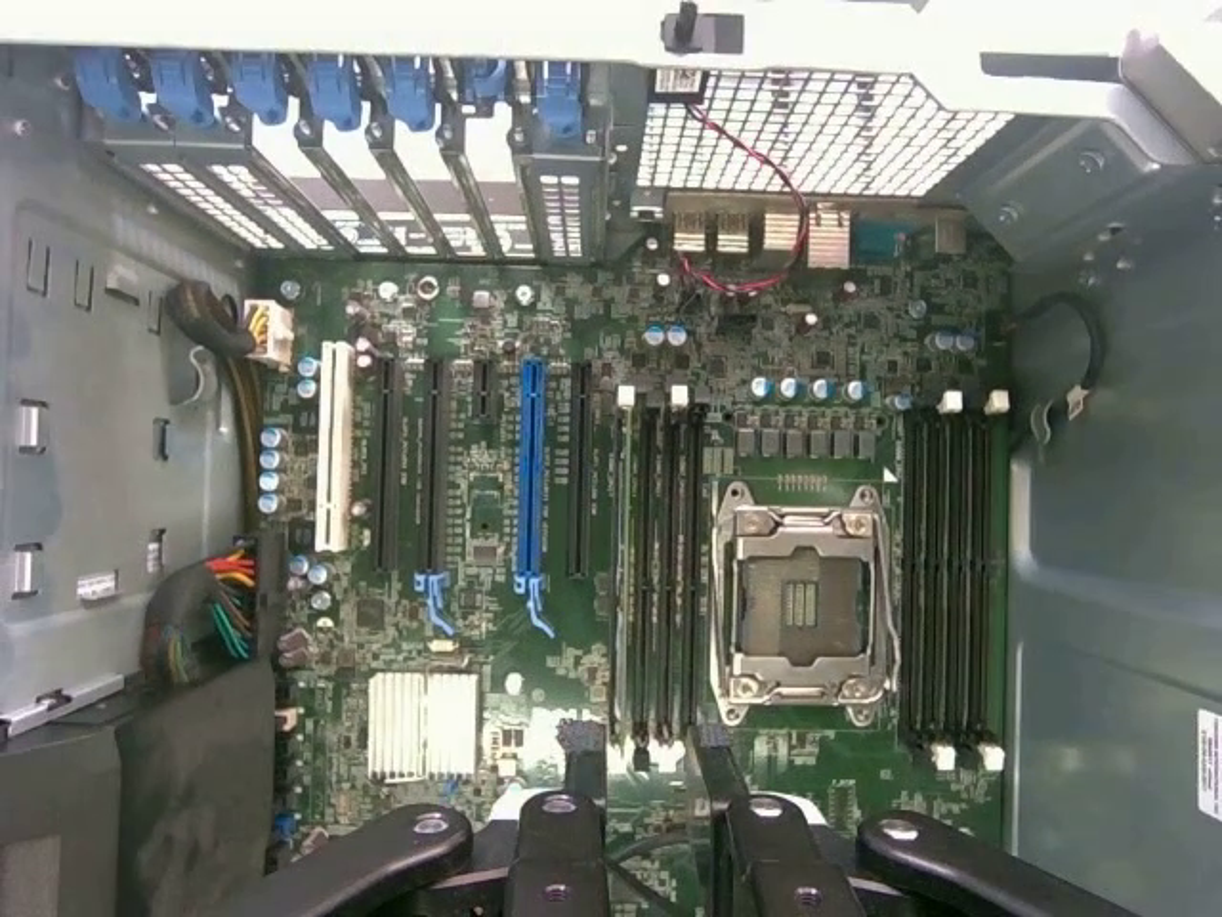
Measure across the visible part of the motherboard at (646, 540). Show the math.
Real span ≈ 30.7 cm
Endpoints: (291, 548), (1005, 533)
Span in the image = √((1005 − 291)² + (548 − 533)²) = 714 px
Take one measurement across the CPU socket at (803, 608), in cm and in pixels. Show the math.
Real span ≈ 8.3 cm
Endpoints: (802, 703), (805, 506)
Span in the image = √((805 − 802)² + (703 − 506)²) = 197 px
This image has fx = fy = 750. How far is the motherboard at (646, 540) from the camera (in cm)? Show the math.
Depth = focal length × real span / span in the image = 750 × 30.7 / 714 = 32.2 cm
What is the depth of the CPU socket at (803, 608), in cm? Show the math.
Depth = focal length × real span / span in the image = 750 × 8.3 / 197 = 31.6 cm
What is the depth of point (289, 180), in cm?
24.0
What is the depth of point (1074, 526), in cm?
28.8
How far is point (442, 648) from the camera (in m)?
0.316
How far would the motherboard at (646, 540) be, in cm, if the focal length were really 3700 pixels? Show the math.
Depth = focal length × real span / span in the image = 3700 × 30.7 / 714 = 159.1 cm
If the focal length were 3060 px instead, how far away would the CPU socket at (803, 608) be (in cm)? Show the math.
Depth = focal length × real span / span in the image = 3060 × 8.3 / 197 = 128.9 cm
